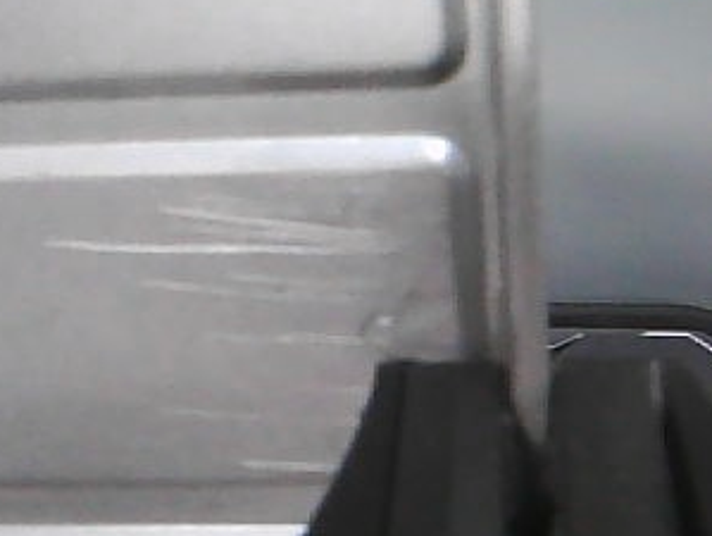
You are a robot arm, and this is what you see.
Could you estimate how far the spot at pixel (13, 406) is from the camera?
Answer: about 13.8 centimetres
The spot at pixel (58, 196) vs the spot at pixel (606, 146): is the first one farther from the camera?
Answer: no
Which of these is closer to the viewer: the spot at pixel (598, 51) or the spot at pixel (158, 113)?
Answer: the spot at pixel (158, 113)
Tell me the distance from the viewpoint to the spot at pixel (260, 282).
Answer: about 12.6 centimetres
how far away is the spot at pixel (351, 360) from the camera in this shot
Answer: about 12.7 centimetres
